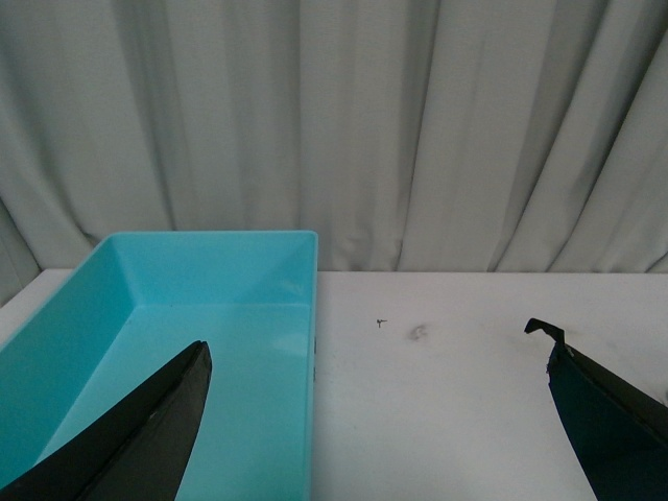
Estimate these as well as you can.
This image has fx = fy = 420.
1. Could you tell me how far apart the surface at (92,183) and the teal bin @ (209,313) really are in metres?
0.211 m
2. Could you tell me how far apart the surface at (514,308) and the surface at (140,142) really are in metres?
0.489 m
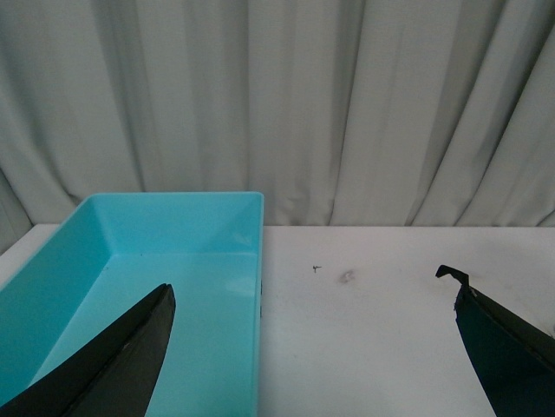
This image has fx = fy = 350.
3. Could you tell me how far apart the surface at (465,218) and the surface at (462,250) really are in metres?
0.072 m
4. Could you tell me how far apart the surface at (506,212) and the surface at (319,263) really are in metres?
0.340 m
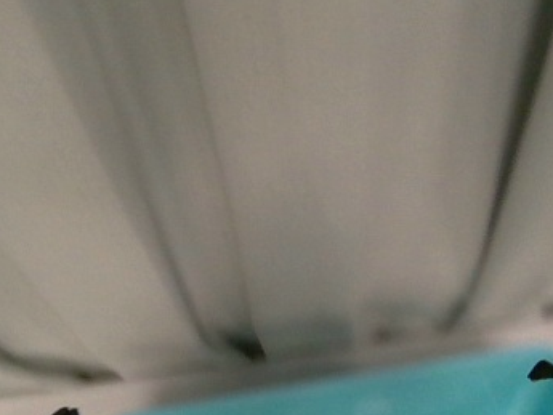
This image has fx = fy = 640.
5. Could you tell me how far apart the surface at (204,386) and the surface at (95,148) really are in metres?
0.240 m
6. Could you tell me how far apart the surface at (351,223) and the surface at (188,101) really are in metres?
0.116 m
